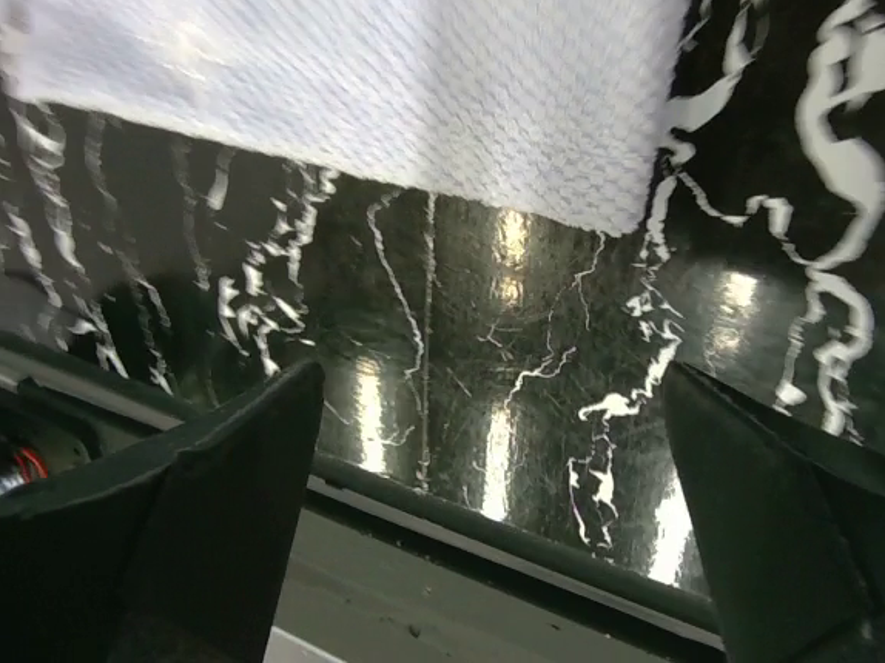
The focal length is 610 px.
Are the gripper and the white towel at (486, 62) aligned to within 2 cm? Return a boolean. false
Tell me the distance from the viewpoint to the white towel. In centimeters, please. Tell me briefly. Roughly 16.4 cm.
